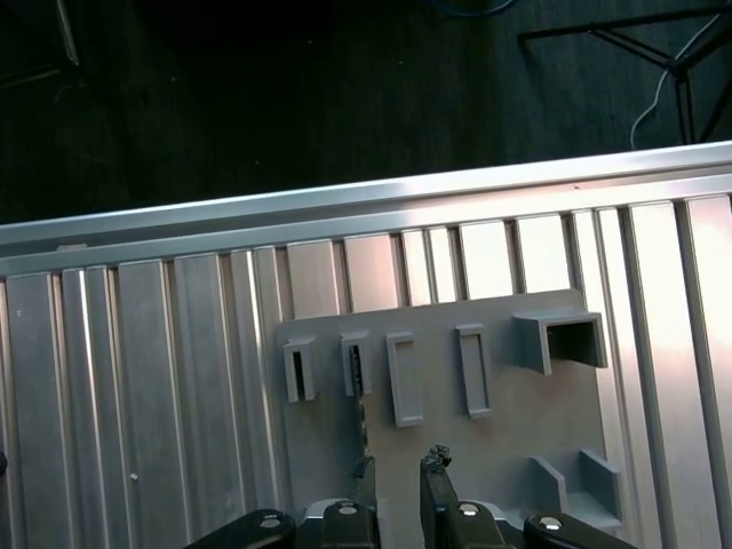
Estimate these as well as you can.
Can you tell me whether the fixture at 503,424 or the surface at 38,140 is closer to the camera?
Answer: fixture at 503,424
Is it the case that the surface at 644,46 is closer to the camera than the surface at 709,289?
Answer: No
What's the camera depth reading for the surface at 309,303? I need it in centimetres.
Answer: 31.1
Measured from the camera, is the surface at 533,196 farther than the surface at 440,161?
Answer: No
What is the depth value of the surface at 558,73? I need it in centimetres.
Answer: 113.6
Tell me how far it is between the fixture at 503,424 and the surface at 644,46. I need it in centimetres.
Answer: 110.6
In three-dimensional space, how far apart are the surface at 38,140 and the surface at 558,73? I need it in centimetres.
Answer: 132.6
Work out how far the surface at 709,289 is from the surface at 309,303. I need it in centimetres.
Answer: 27.7
